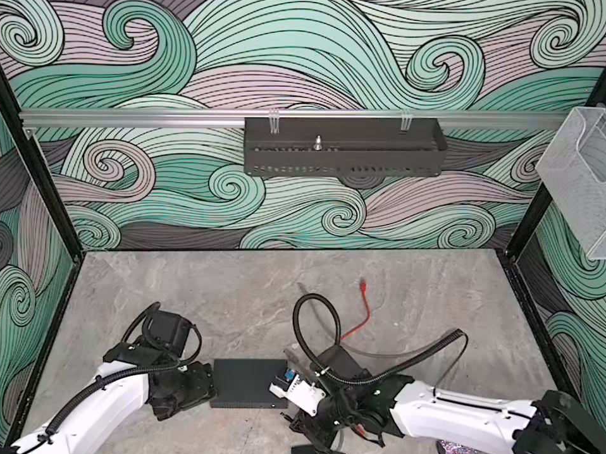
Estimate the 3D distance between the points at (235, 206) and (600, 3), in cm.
83.6
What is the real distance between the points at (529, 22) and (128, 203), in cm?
94.7
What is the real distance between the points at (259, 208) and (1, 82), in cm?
61.1
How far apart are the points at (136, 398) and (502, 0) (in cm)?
92.3
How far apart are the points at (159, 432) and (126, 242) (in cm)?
58.3
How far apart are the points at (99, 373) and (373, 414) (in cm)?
37.2
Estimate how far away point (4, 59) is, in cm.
89.9
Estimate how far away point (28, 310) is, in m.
1.053
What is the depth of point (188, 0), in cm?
83.1
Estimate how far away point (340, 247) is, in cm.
128.3
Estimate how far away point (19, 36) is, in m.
0.869
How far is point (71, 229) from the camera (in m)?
1.219
